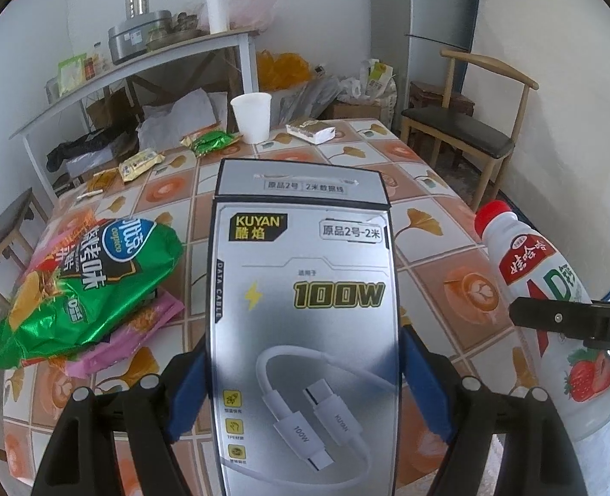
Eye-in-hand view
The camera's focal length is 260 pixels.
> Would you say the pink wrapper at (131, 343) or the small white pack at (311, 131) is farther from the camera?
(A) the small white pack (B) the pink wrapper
A
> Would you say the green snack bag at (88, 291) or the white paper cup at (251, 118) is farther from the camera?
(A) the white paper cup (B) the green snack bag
A
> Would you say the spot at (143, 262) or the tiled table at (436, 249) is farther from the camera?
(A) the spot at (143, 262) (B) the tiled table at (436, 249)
B
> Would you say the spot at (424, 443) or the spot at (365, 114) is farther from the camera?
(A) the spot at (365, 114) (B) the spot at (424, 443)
A
